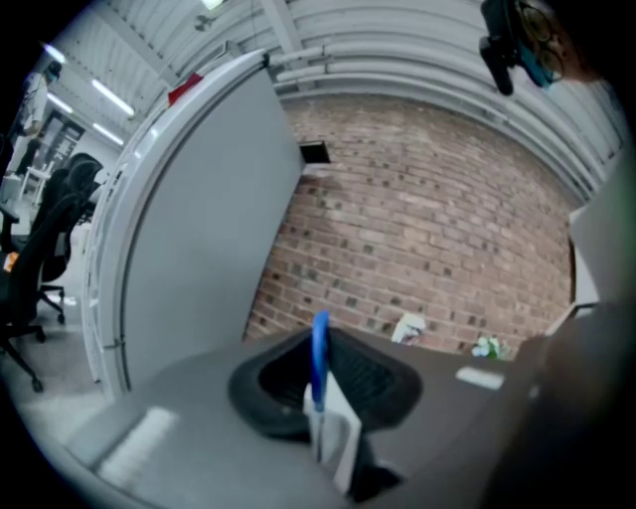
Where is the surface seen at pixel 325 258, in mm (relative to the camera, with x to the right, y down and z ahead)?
(26, 20, 642)

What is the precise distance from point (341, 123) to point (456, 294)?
3.872 feet

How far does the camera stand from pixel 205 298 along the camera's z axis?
369 millimetres

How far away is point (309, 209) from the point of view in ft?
2.339

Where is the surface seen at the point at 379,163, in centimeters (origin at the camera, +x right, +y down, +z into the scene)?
(31.2, -47.7, 68.4)

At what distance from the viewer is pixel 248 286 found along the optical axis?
1.829 feet

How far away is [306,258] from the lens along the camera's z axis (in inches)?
26.04

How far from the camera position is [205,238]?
33.2cm

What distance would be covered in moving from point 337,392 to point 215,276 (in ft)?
1.440

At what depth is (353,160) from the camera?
0.723 m

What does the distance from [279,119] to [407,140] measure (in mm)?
734

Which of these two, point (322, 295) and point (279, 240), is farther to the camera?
point (279, 240)

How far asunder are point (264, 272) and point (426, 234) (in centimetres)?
75.7

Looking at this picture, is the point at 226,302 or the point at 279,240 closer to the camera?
the point at 226,302

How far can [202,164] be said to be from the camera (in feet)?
0.854

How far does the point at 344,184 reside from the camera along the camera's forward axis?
702 millimetres

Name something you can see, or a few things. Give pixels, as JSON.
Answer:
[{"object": "thin blue handle", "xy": [319, 357]}]

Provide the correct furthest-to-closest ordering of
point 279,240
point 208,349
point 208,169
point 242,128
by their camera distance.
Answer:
point 279,240, point 208,349, point 242,128, point 208,169
